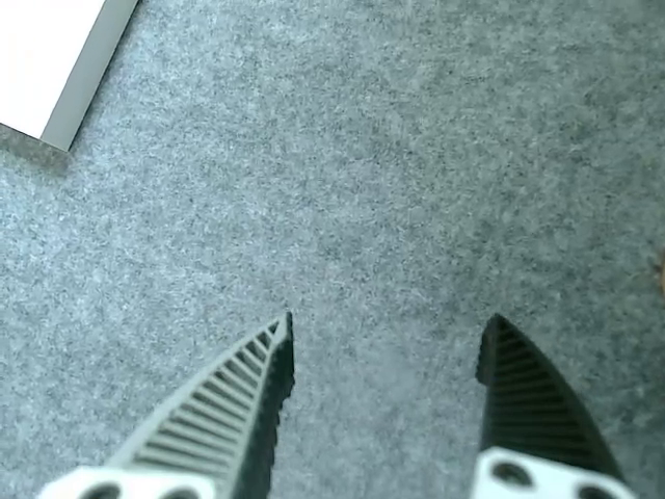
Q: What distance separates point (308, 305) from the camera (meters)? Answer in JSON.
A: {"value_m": 0.231}
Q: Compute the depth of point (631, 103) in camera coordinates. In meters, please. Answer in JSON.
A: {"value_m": 0.217}
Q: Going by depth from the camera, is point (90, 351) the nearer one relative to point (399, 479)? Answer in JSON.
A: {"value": false}
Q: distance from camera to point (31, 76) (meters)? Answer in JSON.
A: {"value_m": 0.252}
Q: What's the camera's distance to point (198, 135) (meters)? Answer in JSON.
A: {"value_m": 0.252}
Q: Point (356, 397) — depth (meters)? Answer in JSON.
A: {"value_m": 0.221}
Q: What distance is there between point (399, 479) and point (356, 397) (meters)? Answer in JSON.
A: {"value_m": 0.040}
